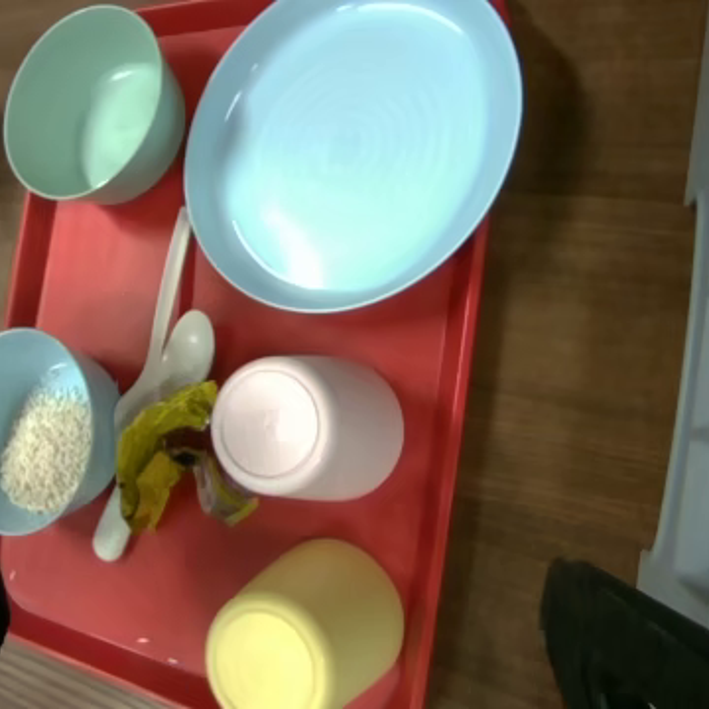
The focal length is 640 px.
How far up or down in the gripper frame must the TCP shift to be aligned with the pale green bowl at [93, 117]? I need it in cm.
The TCP, moving up or down in the end effector's frame to center on the pale green bowl at [93, 117], needs to go 3.8 centimetres up.

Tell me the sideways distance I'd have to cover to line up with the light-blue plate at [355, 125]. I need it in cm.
4.3 centimetres right to line up with the light-blue plate at [355, 125].

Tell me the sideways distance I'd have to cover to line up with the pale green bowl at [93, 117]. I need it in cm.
12.4 centimetres left to line up with the pale green bowl at [93, 117].

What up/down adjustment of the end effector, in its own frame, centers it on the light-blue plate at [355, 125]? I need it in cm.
The up/down move of the end effector in its own frame that lines it up with the light-blue plate at [355, 125] is 4.0 centimetres up.

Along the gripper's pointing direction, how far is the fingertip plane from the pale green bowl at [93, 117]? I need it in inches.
Roughly 15.1 inches ahead of the tips.

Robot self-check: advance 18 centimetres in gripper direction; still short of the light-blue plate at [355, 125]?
yes

